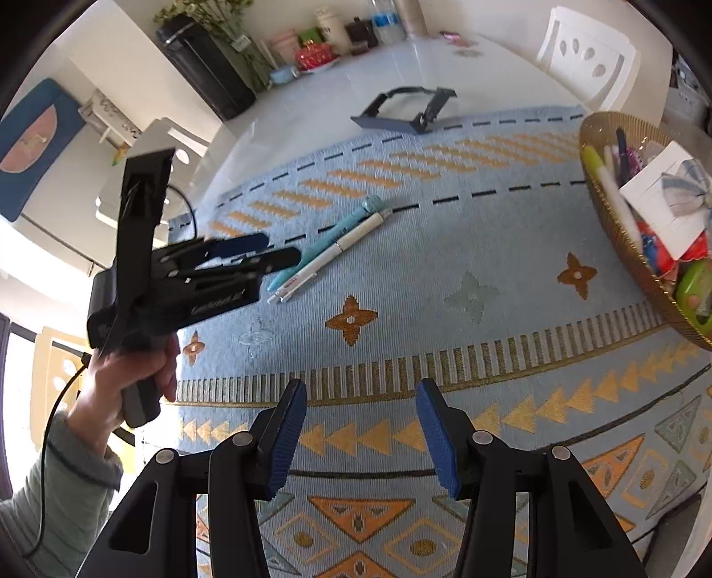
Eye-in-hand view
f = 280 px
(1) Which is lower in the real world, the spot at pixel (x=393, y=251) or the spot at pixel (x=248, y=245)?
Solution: spot at pixel (x=393, y=251)
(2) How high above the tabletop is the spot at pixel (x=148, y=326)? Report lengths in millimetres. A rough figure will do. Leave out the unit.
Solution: 126
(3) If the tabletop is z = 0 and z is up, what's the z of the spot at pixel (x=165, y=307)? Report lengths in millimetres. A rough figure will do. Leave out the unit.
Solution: 124
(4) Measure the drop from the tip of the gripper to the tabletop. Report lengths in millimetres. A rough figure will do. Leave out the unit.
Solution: 74
